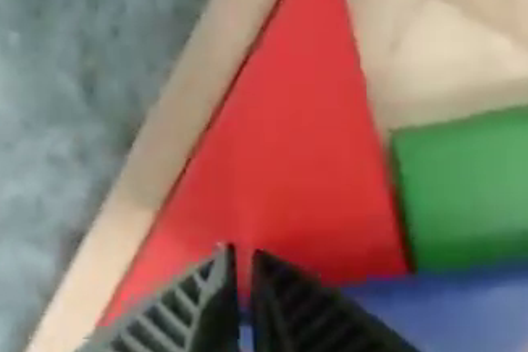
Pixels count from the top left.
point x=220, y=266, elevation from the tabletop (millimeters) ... 22
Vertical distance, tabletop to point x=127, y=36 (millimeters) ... 0
